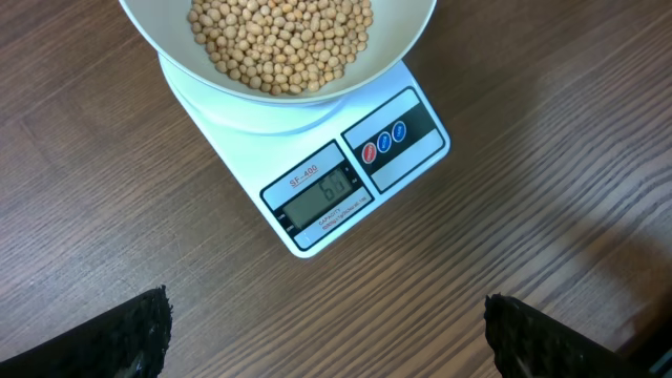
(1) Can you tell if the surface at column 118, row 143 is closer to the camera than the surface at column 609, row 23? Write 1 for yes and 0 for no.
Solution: 1
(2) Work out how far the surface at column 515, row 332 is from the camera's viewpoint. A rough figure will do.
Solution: Approximately 0.09 m.
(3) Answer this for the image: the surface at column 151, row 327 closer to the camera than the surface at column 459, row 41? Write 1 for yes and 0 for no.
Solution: 1
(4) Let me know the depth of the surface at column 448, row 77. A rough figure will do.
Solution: Approximately 0.29 m.
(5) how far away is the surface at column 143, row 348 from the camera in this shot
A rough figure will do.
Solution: Approximately 0.08 m.
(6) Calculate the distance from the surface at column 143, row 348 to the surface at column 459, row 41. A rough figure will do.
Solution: Approximately 0.30 m.
